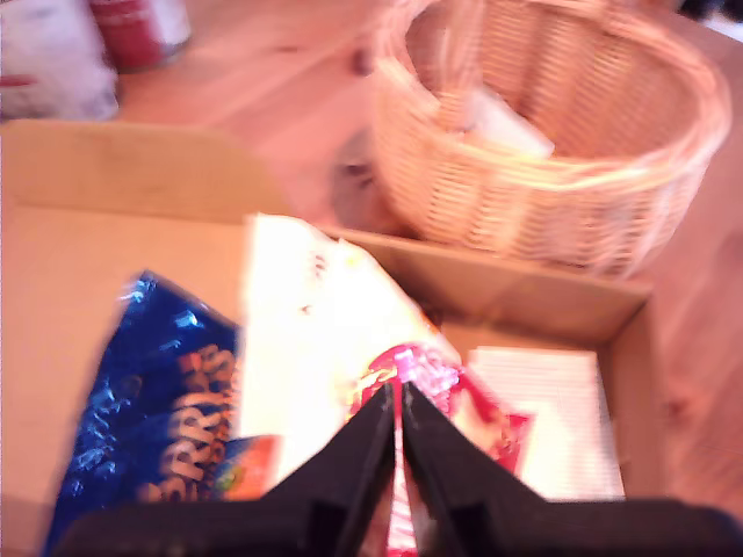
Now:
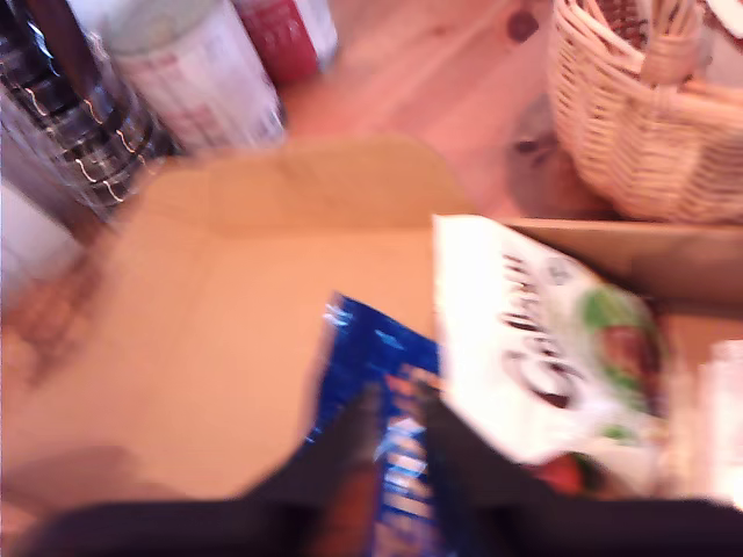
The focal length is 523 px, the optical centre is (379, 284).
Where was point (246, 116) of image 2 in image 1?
[78, 93]
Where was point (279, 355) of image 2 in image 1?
[87, 338]
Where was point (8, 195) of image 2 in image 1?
out of view
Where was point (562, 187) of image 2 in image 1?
[382, 208]
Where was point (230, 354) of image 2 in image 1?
[31, 335]
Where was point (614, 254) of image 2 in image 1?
[411, 268]
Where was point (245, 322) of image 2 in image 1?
[52, 303]
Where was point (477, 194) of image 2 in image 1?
[309, 205]
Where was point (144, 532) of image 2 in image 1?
on the gripper
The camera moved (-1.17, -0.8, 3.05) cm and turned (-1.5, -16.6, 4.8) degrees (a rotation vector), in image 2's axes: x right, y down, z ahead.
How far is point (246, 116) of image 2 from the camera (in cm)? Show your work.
In image 1: (78, 93)
Lens distortion: small
Without the rotation = (78, 93) rotated by (1.5, 16.6, -4.8) degrees = (240, 117)
Disparity in x = 240 − 246 = -6 px, too small to triangulate
Depth ≈ 43.7 cm
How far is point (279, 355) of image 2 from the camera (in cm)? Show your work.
In image 1: (87, 338)
Lens distortion: small
Without the rotation = (87, 338) rotated by (1.5, 16.6, -4.8) degrees = (267, 335)
Disparity in y = 335 − 355 = -20 px
Pixels from centre = 335 − 284 = 51 px
Depth = (focal length × move down − pixels from centre × move ahead) ÷ disparity = (523 × (-0.8) − 51 × 3.05) ÷ (-20) = (-418.4 − 155.55) ÷ (-20) = -573.95 ÷ (-20) = 28.7 cm
